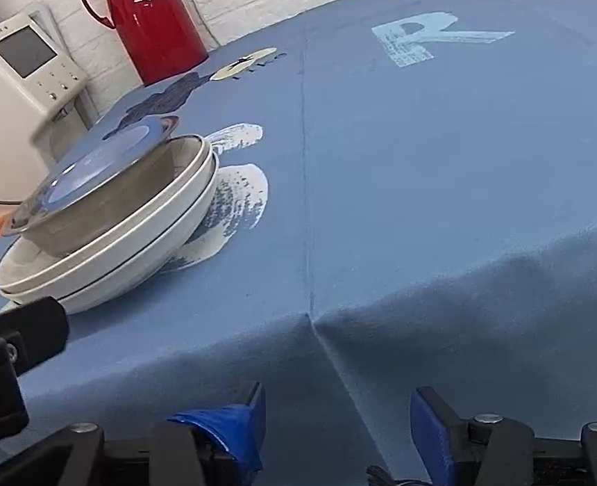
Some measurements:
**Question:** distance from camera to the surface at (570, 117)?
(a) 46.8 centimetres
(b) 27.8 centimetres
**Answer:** (b)

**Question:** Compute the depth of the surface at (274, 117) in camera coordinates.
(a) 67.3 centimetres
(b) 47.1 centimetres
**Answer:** (b)

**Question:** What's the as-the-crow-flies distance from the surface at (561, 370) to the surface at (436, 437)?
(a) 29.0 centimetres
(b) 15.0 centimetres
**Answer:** (b)

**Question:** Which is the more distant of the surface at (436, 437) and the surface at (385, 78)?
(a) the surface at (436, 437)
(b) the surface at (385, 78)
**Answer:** (b)

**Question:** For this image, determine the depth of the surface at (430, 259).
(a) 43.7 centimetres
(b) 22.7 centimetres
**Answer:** (b)

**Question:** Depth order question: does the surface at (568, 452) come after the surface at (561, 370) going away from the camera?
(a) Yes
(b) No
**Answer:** (b)

